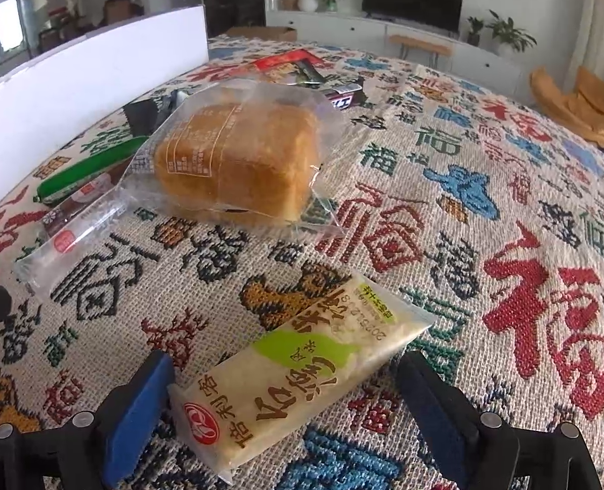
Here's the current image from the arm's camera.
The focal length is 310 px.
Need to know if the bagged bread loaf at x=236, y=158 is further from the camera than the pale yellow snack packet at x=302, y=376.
Yes
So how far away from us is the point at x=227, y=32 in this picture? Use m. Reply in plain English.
The point at x=227, y=32 is at a depth of 2.44m.
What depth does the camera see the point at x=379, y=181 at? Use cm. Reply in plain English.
The range from the camera to the point at x=379, y=181 is 20cm.
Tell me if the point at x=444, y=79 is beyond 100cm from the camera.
No
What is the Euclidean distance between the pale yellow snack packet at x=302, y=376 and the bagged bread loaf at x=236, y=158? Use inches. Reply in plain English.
The 3D distance between the pale yellow snack packet at x=302, y=376 and the bagged bread loaf at x=236, y=158 comes to 4in.
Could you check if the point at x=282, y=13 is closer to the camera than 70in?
No
